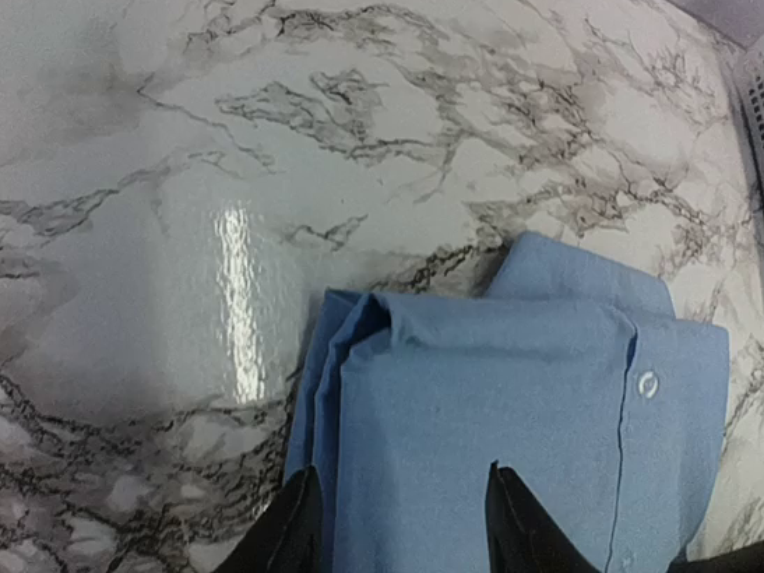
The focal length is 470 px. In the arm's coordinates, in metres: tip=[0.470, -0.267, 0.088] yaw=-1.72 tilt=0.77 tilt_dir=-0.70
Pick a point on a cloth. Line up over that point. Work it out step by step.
Cloth: at (566, 376)
Spot straight below the gripper: (313, 437)
Error right in the image ≈ 0.114 m
Error up in the image ≈ 0.015 m
Image right, in the arm's axes = (cos(yaw), sin(yaw)) = (cos(-1.72), sin(-1.72)) = (-0.149, -0.989)
Image up, in the arm's axes = (-sin(yaw), cos(yaw)) = (0.989, -0.149)
Move = error right * image right + error up * image up = 0.114 * (-0.149, -0.989) + 0.015 * (0.989, -0.149) = (-0.002, -0.115) m
New position = tip + move = (0.470, -0.267) + (-0.002, -0.115) = (0.468, -0.382) m
Distance to move = sqrt((-0.002)^2 + (-0.115)^2) = 0.115 m
Lined up before moving (within 0.02 m)? 0.115 >= 0.02, so no
